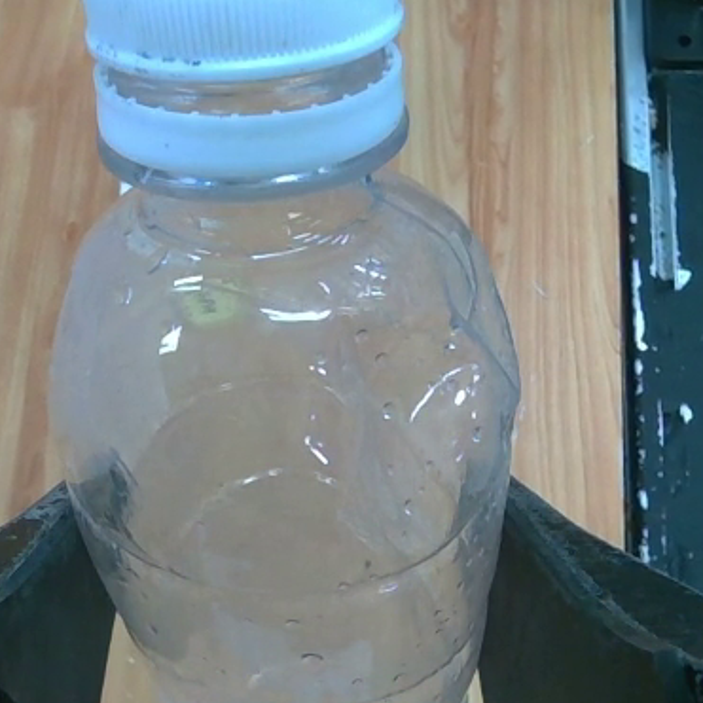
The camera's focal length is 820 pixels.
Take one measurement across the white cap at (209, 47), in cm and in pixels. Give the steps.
Actual span ≈ 2.6 cm
Endpoints: (88, 47), (391, 47)
Apparent span = 391 − 88 = 303 px
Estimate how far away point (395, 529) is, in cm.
9.0
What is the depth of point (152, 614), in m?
0.101
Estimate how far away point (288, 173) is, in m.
0.072
